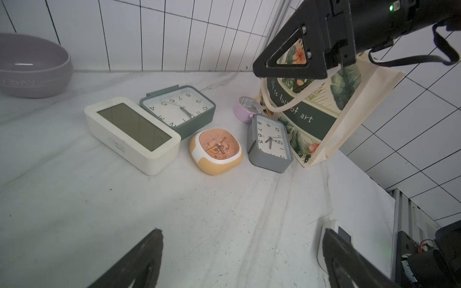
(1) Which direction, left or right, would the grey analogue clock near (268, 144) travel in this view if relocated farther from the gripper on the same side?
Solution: right
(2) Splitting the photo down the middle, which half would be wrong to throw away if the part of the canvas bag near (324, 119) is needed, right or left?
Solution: right
